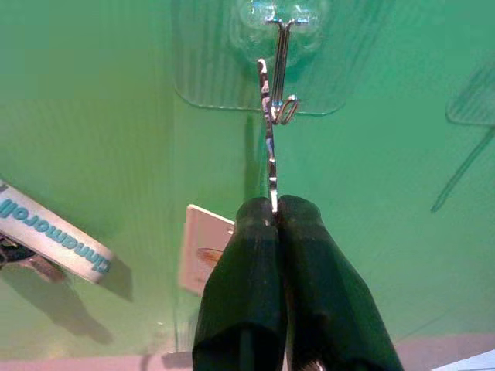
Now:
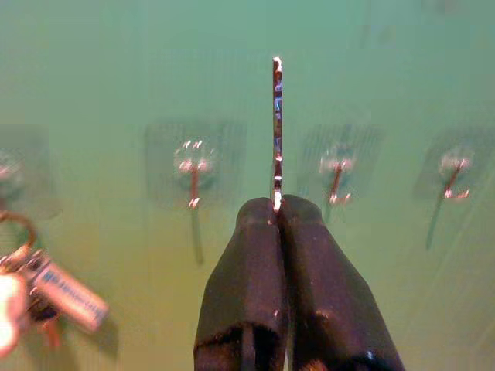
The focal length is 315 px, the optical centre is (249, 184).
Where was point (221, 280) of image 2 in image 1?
on the gripper
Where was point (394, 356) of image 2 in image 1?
on the gripper
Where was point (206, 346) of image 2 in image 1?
on the gripper
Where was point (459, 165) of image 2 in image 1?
out of view
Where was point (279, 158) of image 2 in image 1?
moved
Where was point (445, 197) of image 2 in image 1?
out of view
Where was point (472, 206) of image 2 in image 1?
out of view
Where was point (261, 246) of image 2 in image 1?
on the gripper
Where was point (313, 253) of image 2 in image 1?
on the gripper
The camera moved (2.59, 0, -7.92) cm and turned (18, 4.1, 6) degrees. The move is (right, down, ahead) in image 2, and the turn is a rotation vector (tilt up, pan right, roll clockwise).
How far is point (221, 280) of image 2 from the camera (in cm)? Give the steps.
In image 1: it moves with the camera, so can't triangulate
Estimated depth ≈ 6.5 cm
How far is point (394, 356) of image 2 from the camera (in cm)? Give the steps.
In image 1: it moves with the camera, so can't triangulate
Estimated depth ≈ 5.6 cm
